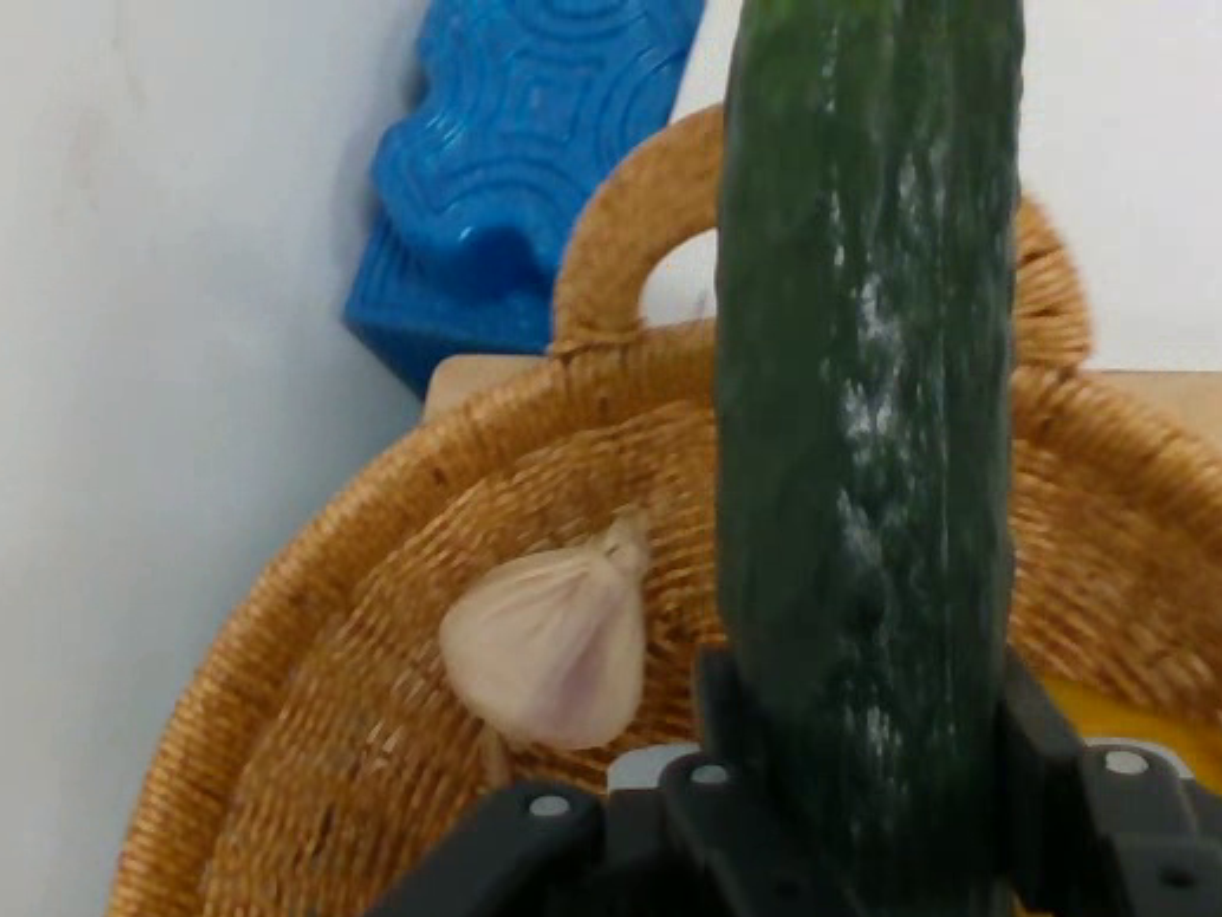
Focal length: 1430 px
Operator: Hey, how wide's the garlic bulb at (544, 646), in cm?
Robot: Roughly 4.8 cm
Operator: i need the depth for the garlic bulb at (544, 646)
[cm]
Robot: Roughly 32.0 cm
